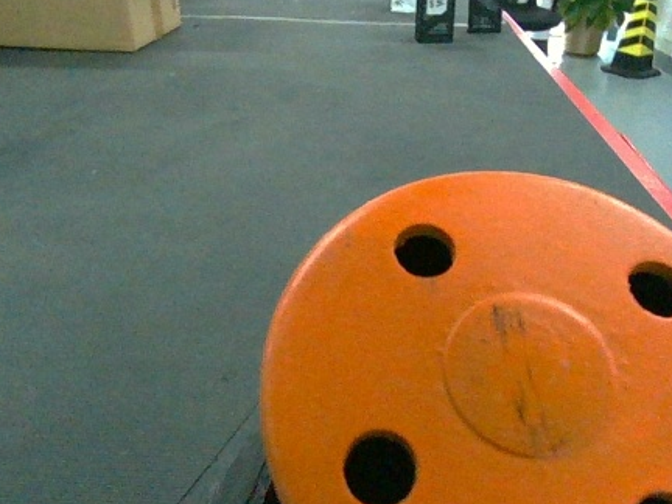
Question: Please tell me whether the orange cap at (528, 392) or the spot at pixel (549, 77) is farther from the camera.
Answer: The spot at pixel (549, 77).

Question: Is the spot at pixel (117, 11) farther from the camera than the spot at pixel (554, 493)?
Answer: Yes.

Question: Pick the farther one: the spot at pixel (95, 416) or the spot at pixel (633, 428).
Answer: The spot at pixel (95, 416).

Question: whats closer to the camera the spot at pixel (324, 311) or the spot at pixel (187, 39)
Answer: The spot at pixel (324, 311).

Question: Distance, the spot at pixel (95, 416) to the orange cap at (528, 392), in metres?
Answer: 0.368 m.

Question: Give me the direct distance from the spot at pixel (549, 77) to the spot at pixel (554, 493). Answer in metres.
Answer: 1.110 m.

